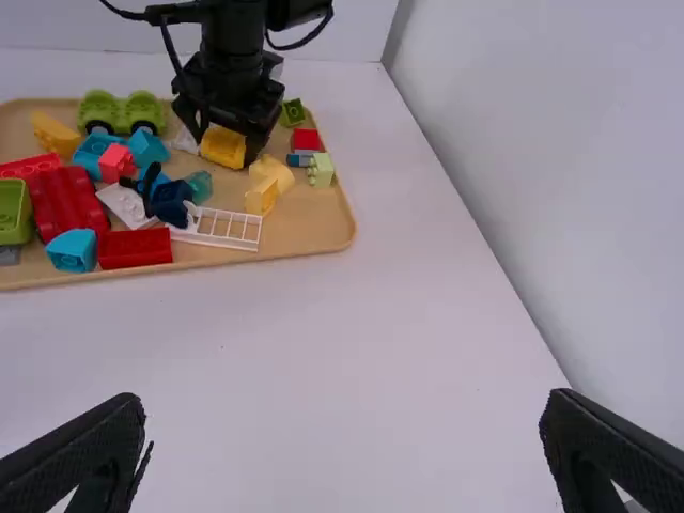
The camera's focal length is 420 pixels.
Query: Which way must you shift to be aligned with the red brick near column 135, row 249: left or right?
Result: left
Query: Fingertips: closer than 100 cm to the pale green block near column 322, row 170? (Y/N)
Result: Y
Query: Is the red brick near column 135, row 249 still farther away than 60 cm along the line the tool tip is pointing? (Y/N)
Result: N
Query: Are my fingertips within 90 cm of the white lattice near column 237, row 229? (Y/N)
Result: Y
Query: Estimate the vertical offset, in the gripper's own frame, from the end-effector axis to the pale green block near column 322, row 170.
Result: down by 5.0 cm
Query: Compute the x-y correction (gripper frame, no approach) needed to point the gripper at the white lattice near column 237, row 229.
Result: left by 11.8 cm; down by 9.6 cm
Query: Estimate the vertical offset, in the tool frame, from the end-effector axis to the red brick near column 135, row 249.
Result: down by 8.9 cm
